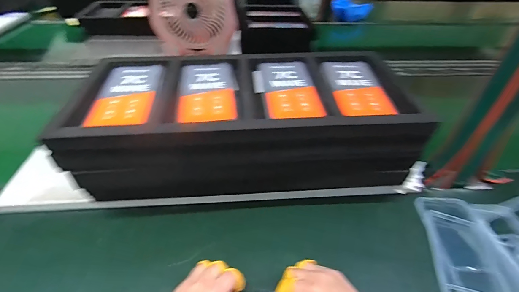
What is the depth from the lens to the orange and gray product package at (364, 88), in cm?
43.4
